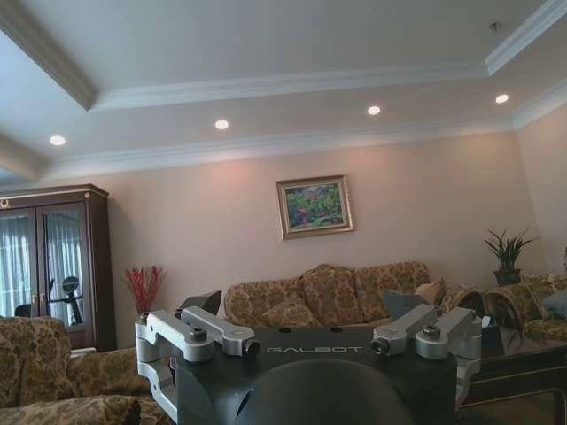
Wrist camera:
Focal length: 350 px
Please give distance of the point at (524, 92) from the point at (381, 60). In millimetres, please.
1913 mm

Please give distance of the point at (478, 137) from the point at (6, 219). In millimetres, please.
5173 mm

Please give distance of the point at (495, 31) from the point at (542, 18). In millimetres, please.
292 mm

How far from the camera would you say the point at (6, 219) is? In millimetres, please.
3238 mm

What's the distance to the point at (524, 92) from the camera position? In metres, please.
3.714 m

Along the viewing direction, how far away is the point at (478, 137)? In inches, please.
167.2 in

